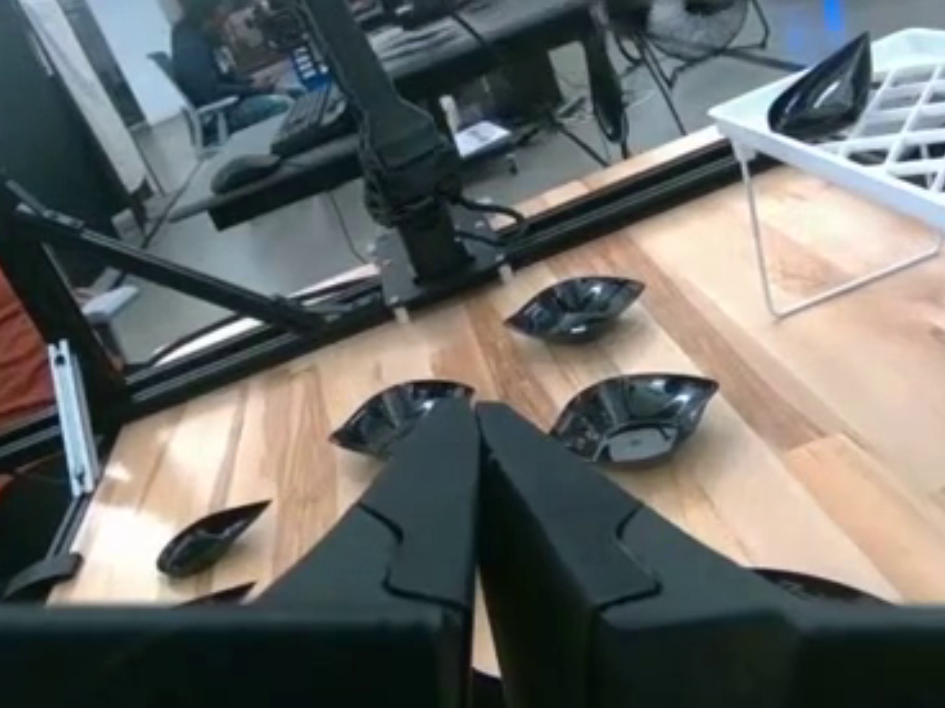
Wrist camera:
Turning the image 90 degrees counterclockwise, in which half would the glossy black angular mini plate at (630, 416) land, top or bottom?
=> Top.
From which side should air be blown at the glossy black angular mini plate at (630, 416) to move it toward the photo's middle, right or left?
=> Right.
